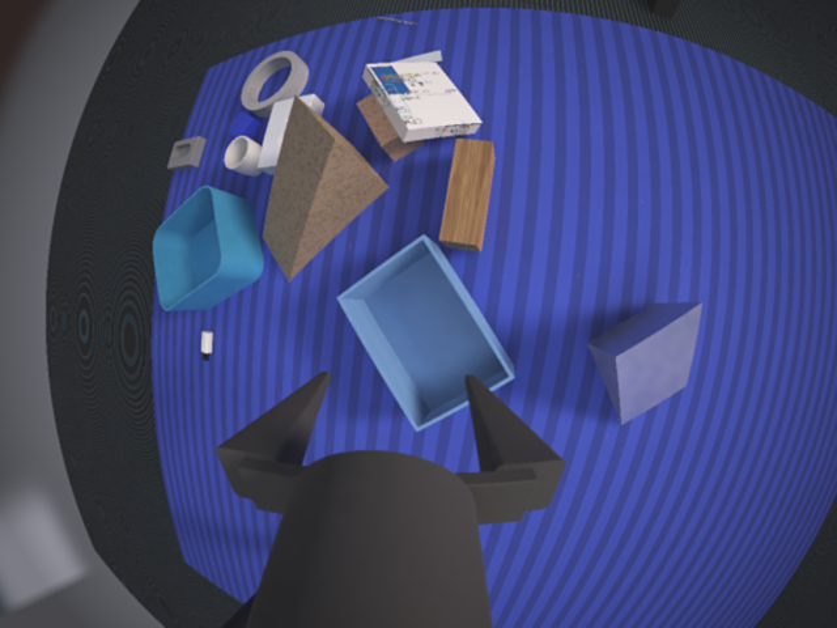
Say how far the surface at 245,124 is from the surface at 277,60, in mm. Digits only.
106
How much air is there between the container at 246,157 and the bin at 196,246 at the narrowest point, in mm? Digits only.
29
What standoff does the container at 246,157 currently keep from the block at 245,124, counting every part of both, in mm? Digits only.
22
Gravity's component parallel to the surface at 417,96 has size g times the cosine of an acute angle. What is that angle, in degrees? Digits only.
53
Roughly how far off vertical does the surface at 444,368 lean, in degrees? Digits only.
90
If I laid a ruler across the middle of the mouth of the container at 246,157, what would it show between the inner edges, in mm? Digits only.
39
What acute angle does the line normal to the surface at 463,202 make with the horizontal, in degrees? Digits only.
90
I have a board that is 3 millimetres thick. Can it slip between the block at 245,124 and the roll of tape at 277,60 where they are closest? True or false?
True.
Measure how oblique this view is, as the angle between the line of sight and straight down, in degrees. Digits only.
16
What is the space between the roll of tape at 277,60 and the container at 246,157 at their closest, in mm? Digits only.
47
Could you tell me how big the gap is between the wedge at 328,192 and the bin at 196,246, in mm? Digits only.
6
